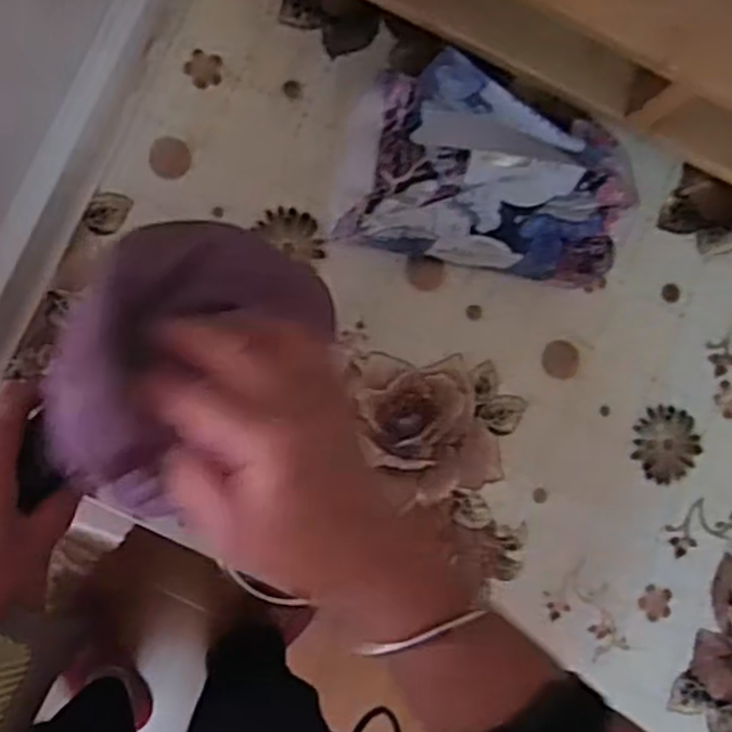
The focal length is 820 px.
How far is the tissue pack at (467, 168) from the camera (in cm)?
49.9
